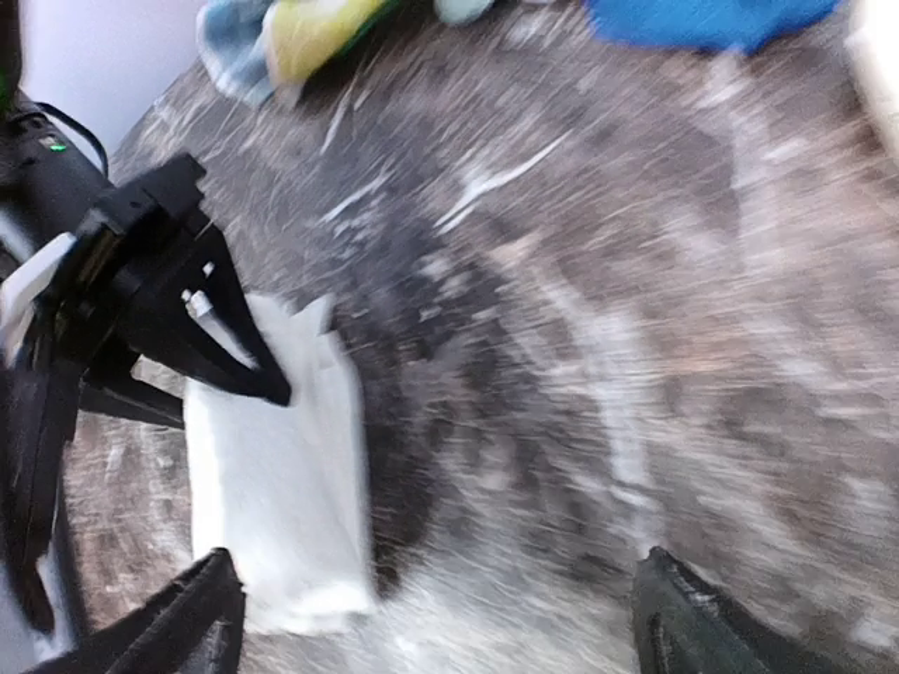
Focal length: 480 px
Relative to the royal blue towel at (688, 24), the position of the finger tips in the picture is lower.
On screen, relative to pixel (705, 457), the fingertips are lower.
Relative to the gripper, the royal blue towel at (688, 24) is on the right.
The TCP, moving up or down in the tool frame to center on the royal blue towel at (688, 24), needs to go 14.4 cm up.
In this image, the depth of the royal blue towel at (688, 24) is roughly 16.4 cm.
